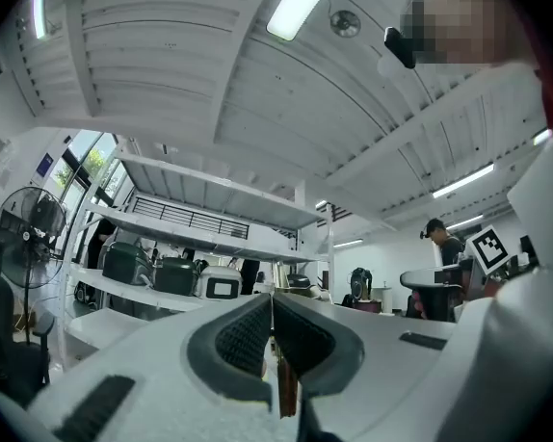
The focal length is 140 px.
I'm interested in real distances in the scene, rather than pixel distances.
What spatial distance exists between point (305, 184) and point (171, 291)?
2055 mm

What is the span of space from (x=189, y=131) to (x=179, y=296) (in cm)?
189.9

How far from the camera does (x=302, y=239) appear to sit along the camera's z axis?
1.790 meters

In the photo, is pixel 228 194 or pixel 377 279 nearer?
pixel 228 194

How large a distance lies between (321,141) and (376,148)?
76.2 cm

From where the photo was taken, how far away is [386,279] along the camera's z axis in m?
3.553

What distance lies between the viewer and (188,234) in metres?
0.779

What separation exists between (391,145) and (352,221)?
294.5cm

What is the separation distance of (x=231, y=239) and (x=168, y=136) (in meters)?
1.680

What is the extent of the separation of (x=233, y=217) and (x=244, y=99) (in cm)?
133.2

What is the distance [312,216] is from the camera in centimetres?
143.3

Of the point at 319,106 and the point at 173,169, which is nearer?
the point at 173,169

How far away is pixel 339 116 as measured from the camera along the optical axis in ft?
4.591

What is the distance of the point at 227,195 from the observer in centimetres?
120.8

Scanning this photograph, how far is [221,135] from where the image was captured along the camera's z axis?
5.683 feet

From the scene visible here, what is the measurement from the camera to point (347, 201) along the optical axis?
274.0 cm

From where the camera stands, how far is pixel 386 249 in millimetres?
3837

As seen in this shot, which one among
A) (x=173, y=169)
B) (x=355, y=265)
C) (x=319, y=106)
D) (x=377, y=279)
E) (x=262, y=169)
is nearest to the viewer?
(x=173, y=169)

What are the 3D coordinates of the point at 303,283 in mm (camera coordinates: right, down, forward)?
(266, 599, 1317)

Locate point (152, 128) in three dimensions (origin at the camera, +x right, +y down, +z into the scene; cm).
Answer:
(-156.4, -119.7, 130.2)

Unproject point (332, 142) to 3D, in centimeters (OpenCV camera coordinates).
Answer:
(76.4, -105.9, 175.6)

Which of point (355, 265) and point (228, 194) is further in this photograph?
point (355, 265)

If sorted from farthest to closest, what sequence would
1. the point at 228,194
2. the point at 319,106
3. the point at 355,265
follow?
the point at 355,265
the point at 319,106
the point at 228,194
